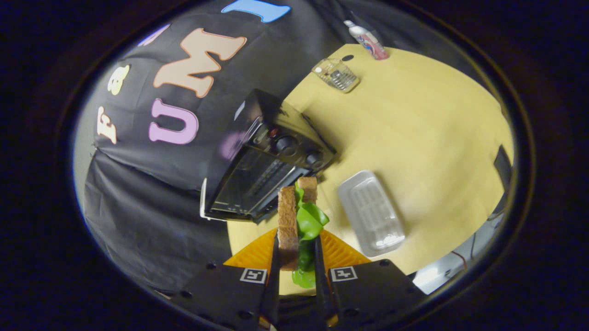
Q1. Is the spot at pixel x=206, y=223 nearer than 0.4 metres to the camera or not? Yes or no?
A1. no

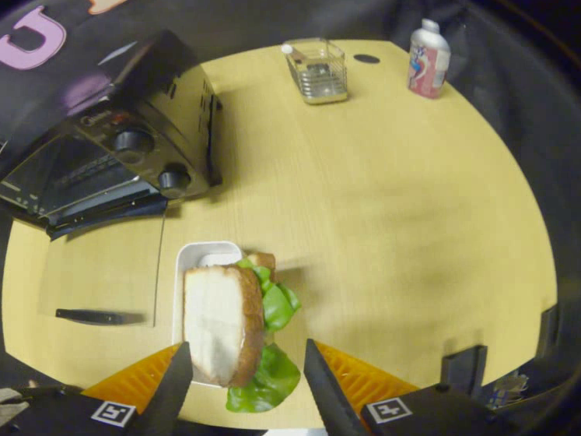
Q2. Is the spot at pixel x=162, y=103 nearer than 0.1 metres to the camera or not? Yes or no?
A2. no

